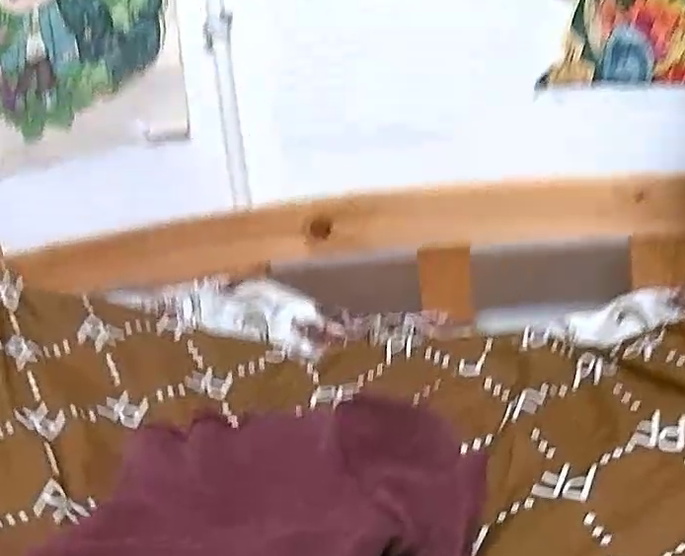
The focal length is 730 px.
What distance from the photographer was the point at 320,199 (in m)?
0.67

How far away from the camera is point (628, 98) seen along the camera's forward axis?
654 mm

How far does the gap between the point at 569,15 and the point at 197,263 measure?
431mm

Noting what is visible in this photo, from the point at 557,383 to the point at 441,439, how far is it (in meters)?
0.14

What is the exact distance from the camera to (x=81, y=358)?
545mm

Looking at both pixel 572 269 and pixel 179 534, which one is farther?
pixel 572 269

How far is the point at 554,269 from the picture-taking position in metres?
0.65

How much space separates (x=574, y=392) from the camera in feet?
1.49

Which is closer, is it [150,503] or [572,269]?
[150,503]

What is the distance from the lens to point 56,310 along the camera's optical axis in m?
0.58

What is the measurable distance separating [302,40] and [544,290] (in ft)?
1.11

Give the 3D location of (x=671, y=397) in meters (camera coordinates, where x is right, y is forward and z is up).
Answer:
(0.207, 0.422, -0.067)

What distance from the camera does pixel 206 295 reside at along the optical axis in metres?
0.66

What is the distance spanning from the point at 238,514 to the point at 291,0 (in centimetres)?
51.8

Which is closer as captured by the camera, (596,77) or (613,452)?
(613,452)

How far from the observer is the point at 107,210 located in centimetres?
78.4

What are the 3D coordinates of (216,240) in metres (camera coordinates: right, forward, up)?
(-0.118, 0.692, 0.038)

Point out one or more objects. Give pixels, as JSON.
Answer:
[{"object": "garment", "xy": [249, 535]}]
